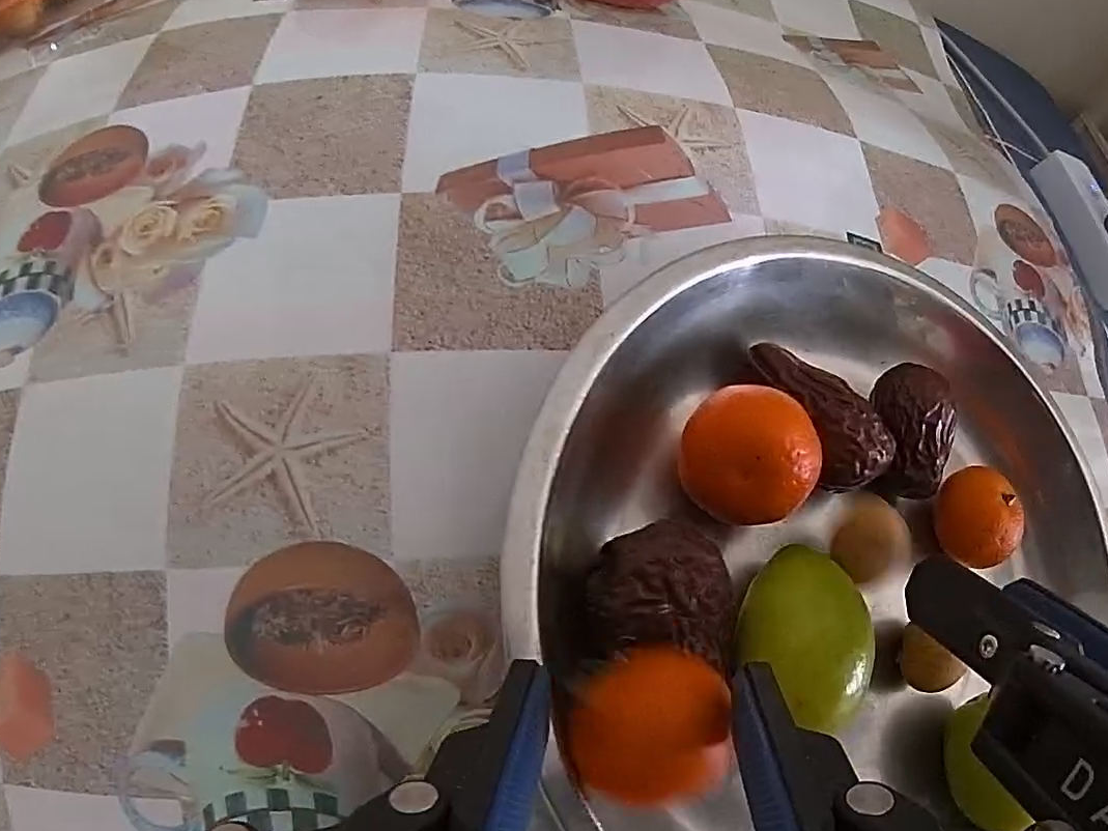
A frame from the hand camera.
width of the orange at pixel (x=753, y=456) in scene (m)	0.040
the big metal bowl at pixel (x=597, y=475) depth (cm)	17.4
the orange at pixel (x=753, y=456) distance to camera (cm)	16.8
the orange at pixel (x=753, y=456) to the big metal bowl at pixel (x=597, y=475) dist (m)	0.042
